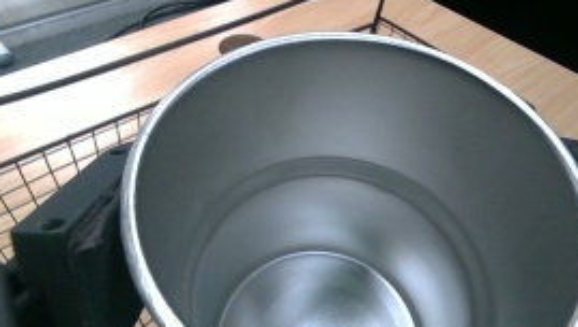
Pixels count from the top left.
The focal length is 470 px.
Question: Taking 0.25 metres as the threshold, is the shiny steel cup at (359, 235) beyond it from the camera? (yes/no)
Answer: No.

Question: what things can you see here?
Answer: a metal container, black wire mesh, light wood surfaces and a dark blocky part.

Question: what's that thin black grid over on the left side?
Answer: wire mesh, like a basket's side

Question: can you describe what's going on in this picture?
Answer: the camera is looking down into an open, round metal container that looks empty. there's a black wire grid around it and light wood surfaces behind it. a dark, blocky part shows at the left edge, probably part of the gripper.

